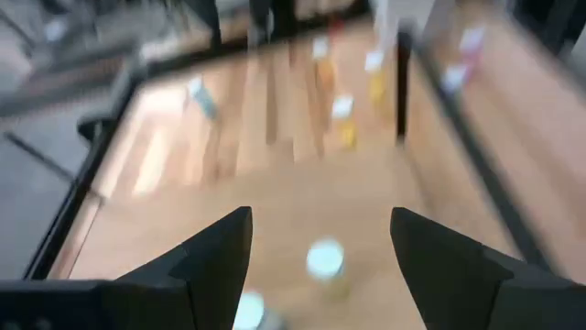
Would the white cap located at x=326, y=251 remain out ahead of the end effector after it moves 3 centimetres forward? yep
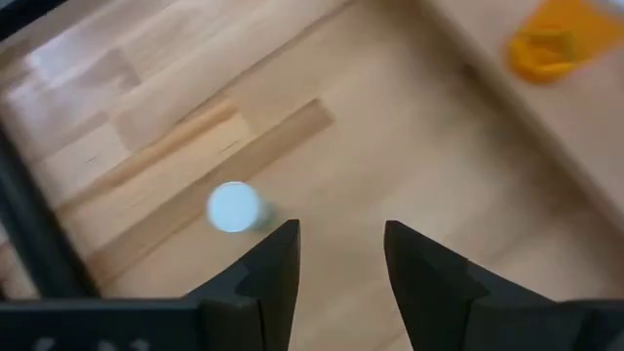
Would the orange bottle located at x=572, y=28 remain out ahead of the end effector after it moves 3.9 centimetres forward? yep
